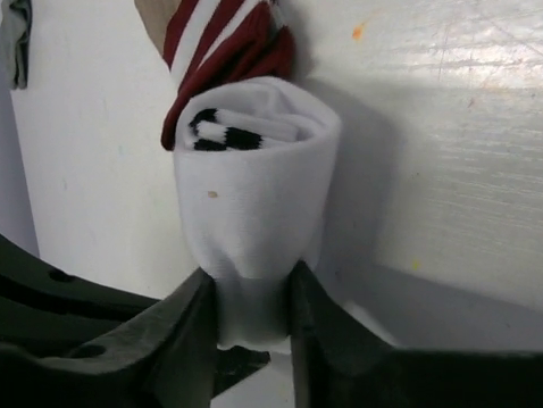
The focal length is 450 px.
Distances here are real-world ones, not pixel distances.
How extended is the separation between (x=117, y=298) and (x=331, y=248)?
0.081m

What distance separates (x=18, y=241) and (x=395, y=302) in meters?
0.663

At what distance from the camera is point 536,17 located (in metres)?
0.088

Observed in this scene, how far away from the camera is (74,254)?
0.457 metres

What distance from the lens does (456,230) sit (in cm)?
11.0

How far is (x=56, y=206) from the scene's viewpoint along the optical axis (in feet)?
1.597

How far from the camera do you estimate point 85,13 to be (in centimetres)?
29.8

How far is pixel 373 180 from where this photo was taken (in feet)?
0.422

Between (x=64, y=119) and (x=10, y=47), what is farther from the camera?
(x=10, y=47)

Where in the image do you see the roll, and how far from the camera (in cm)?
(257, 184), 11.2 cm

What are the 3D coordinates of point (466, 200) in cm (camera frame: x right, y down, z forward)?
(4.7, -0.1, 10.7)

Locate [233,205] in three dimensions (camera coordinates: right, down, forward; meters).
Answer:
(-0.010, 0.000, 0.116)

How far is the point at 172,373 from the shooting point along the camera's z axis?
0.243 feet

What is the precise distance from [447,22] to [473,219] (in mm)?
46

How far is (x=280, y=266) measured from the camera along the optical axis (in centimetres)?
12.5

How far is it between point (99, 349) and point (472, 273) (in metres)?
0.086

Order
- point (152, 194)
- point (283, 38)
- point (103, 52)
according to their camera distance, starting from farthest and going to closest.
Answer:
point (103, 52)
point (152, 194)
point (283, 38)

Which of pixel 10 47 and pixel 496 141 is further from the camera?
pixel 10 47
